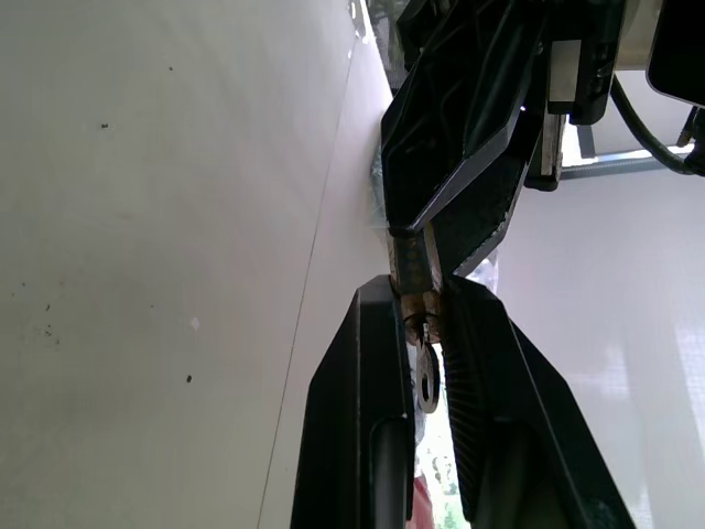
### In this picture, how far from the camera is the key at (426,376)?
0.084 m, roughly.

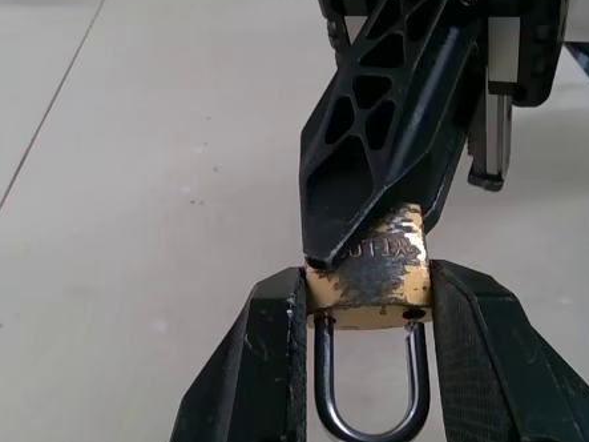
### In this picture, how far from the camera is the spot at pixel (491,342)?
0.067 m, roughly.

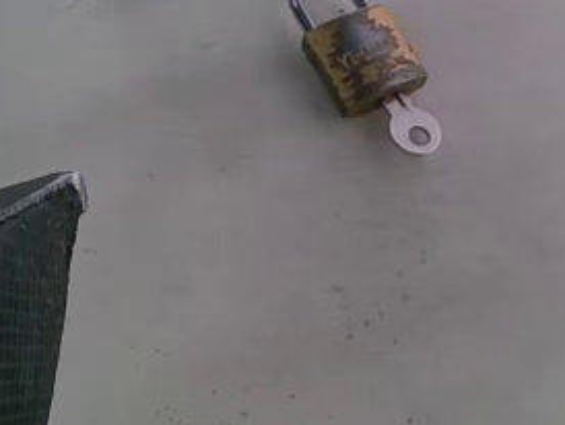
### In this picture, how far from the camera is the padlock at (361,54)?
0.203 m, roughly.

